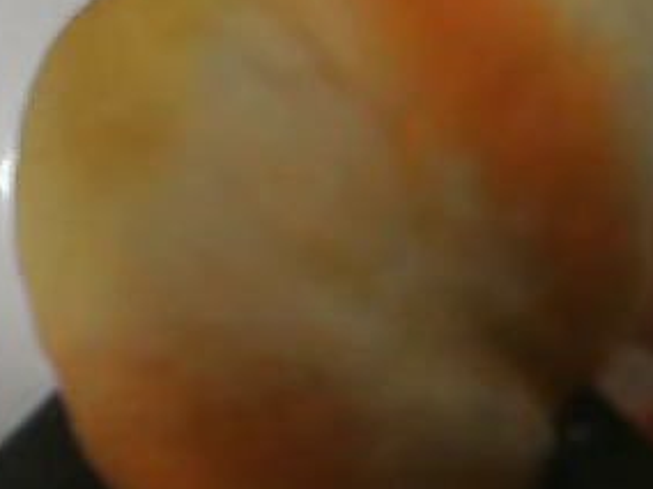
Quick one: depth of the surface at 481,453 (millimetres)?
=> about 96 mm
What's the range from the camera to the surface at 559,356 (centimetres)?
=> about 10.2 cm
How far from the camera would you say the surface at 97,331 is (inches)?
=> about 3.5 in
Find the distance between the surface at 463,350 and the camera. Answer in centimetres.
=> about 9.5 cm
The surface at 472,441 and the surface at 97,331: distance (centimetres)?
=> about 3.2 cm
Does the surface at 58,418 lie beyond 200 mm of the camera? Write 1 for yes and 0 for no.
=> 0
